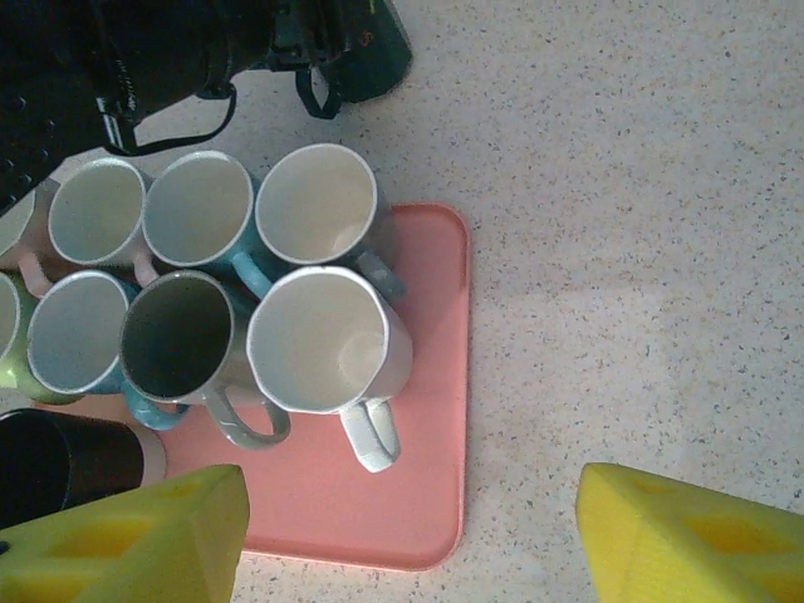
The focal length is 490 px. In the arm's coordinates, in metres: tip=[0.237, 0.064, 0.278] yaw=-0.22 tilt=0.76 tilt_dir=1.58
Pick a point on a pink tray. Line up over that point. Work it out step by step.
Pink tray: pixel (434, 314)
Spot straight below the gripper: (492, 458)
Gap right in the image ≈ -0.038 m
Gap up in the image ≈ 0.105 m
Image right, in the arm's axes = (cos(yaw), sin(yaw)) = (cos(-0.22), sin(-0.22)) = (0.976, -0.218)
Image up, in the arm's axes = (-sin(yaw), cos(yaw)) = (0.218, 0.976)
Move = gap right × image right + gap up × image up = -0.038 × (0.976, -0.218) + 0.105 × (0.218, 0.976) = (-0.014, 0.111) m
Target = tip + move = (0.237, 0.064) + (-0.014, 0.111) = (0.223, 0.175) m
Distance to move = √((-0.014)² + 0.111²) = 0.112 m
Already lined up (within 0.02 m)? 0.112 ≥ 0.02, so no
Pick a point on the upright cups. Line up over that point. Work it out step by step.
Upright cups: pixel (314, 344)
Spot straight below the gripper: (492, 458)
Gap right in the image ≈ -0.112 m
Gap up in the image ≈ 0.075 m
Image right, in the arm's axes = (cos(yaw), sin(yaw)) = (cos(-0.22), sin(-0.22)) = (0.976, -0.218)
Image up, in the arm's axes = (-sin(yaw), cos(yaw)) = (0.218, 0.976)
Move = gap right × image right + gap up × image up = -0.112 × (0.976, -0.218) + 0.075 × (0.218, 0.976) = (-0.093, 0.098) m
Target = tip + move = (0.237, 0.064) + (-0.093, 0.098) = (0.144, 0.162) m
Distance to move = √((-0.093)² + 0.098²) = 0.135 m
Already lined up (within 0.02 m)? 0.135 ≥ 0.02, so no
